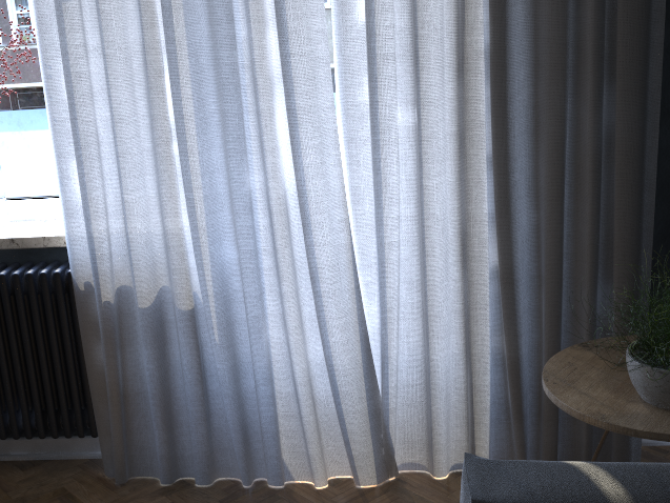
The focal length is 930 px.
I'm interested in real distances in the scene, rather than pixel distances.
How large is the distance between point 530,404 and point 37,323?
1.63 meters

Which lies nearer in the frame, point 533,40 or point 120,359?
point 533,40

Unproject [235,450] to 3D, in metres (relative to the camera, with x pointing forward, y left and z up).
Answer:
(3.05, 0.33, -0.66)

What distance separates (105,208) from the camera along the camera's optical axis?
2.88m

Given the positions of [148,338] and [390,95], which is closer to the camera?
[390,95]

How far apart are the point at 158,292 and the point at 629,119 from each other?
1522 mm

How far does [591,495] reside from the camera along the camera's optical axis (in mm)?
1833

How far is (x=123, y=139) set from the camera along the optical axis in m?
2.80

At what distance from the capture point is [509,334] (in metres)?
2.91

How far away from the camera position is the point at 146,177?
2872mm

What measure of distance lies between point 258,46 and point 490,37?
662 mm

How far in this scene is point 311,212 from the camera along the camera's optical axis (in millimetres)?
2802

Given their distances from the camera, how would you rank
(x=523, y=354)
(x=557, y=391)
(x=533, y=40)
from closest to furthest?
(x=557, y=391), (x=533, y=40), (x=523, y=354)

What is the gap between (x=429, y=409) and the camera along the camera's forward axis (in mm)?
3006

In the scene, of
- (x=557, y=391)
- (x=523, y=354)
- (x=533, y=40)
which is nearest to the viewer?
(x=557, y=391)

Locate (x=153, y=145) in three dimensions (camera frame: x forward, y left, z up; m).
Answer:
(2.84, 0.55, 0.32)

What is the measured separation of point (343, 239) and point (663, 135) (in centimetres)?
105

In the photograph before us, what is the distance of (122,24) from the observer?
2726mm

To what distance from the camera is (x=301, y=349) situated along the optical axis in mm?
2920

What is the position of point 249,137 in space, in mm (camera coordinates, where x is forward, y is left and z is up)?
(2798, 256, 342)

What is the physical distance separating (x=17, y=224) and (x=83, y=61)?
2.59ft

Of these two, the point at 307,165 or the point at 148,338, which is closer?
the point at 307,165

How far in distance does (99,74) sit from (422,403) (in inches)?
57.0
